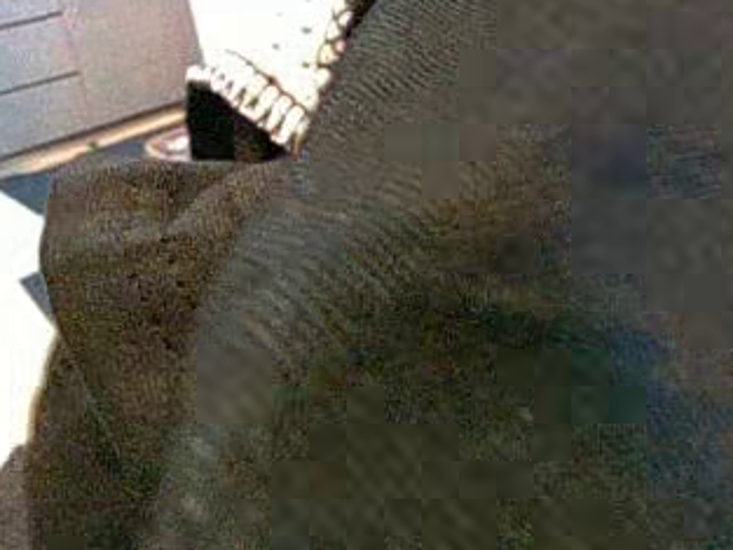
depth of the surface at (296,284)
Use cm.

7.6 centimetres

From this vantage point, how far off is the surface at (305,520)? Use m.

0.077 metres

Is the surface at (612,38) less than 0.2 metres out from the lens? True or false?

True

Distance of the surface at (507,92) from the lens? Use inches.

2.8 inches

